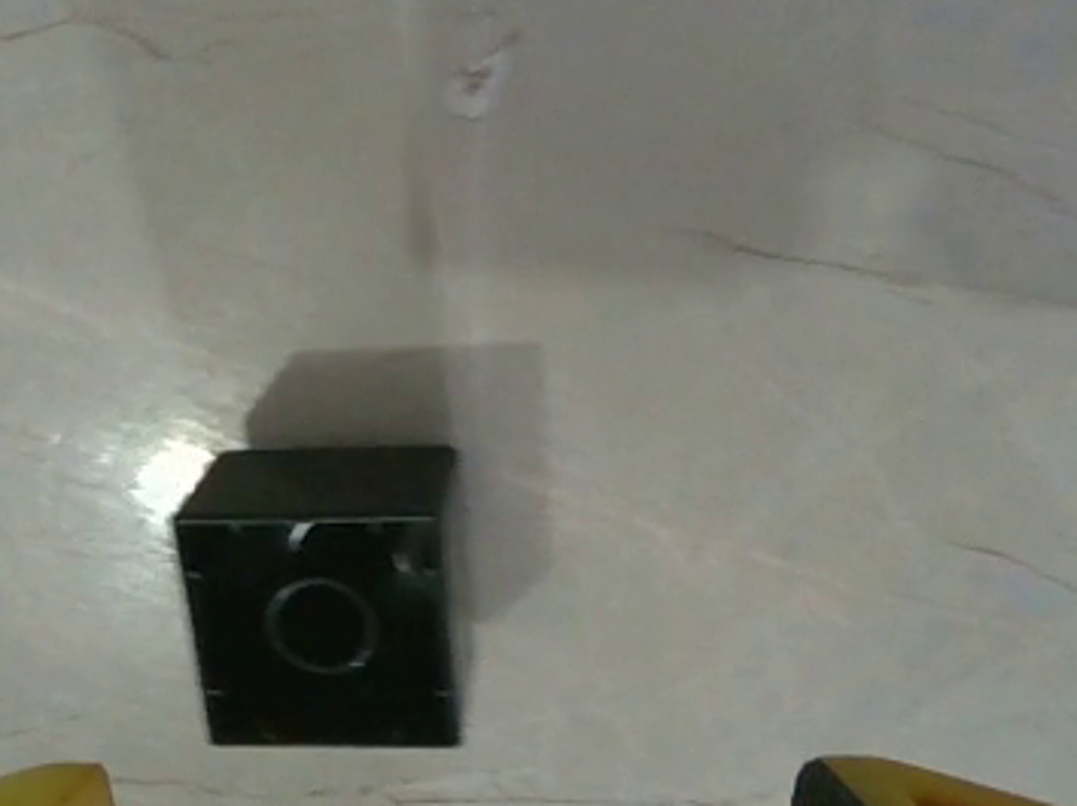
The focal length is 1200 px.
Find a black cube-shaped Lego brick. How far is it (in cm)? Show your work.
Location: (311, 545)
Edges: (316, 448), (316, 743)
Size in the image = 743 - 448 = 295 px
Real size ~ 3.6 cm
Depth = focal length * real size / size in the image = 1200 * 3.6 / 295 = 14.6 cm
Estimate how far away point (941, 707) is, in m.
0.159
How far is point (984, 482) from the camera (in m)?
0.148
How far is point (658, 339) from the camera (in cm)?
14.6
